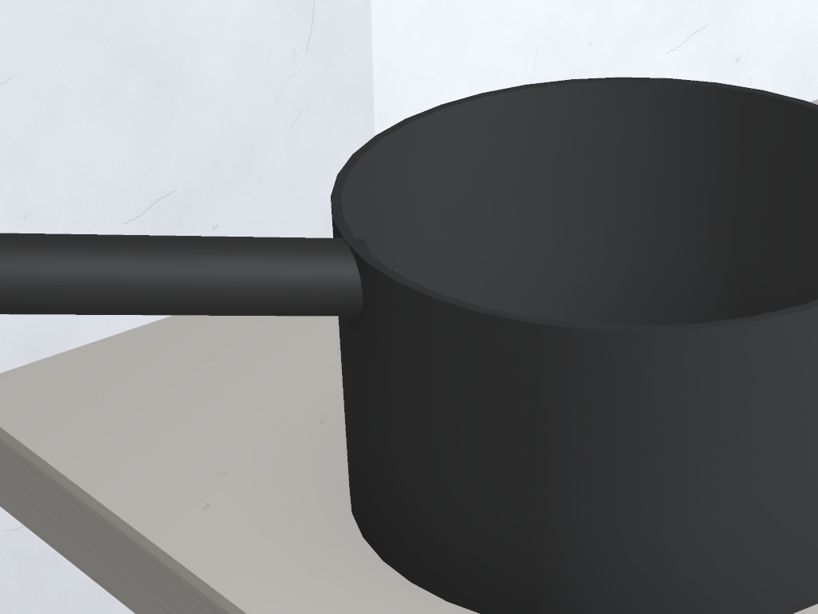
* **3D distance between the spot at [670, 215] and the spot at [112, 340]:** 19 cm.
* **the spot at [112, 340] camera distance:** 103 cm.
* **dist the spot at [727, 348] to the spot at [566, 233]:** 17 cm.
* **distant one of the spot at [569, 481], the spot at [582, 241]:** The spot at [582, 241].
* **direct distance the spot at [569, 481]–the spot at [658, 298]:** 17 cm.
